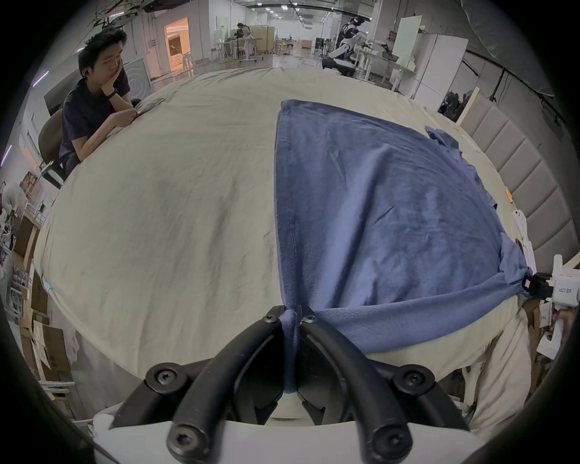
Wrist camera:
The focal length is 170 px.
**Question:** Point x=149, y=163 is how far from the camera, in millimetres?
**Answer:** 213

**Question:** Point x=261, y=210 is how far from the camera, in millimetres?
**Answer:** 184

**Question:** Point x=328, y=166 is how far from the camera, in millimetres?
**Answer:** 218

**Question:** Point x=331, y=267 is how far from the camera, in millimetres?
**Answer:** 154

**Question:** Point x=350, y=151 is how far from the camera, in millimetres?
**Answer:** 243

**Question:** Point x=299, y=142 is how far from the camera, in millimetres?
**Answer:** 243

